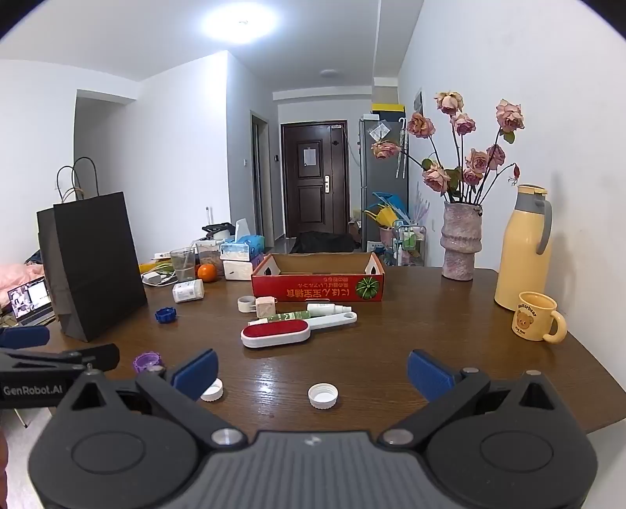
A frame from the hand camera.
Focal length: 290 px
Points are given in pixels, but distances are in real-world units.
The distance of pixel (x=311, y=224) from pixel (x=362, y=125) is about 2.4 meters.
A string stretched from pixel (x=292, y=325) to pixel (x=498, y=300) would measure 0.5 meters.
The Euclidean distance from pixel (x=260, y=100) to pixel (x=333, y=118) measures 1.4 meters.
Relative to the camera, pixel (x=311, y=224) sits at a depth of 5.2 meters.
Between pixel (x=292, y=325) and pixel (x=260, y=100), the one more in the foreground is pixel (x=292, y=325).
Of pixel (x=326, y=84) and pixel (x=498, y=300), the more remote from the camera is pixel (x=326, y=84).
